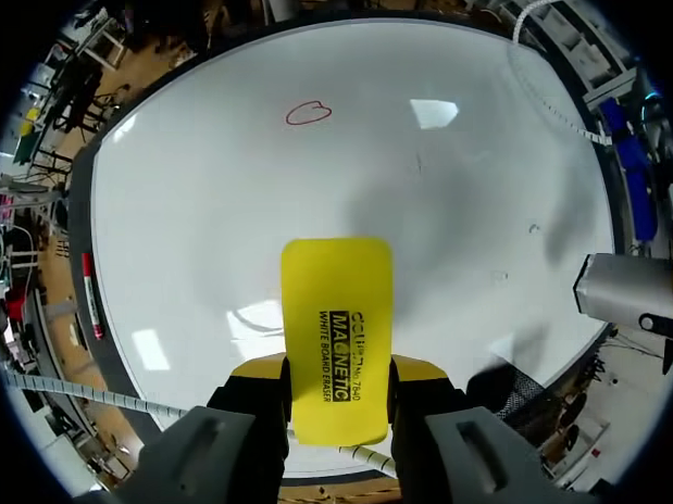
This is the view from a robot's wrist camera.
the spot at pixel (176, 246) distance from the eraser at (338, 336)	8.0 in
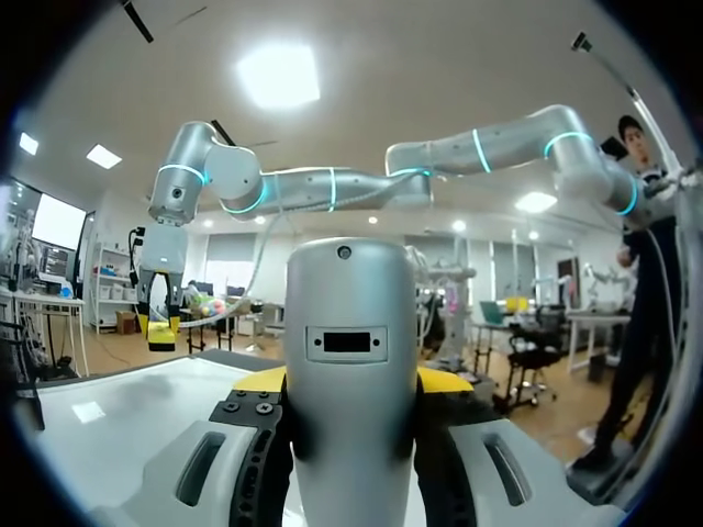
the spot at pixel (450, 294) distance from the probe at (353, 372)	80.7 in
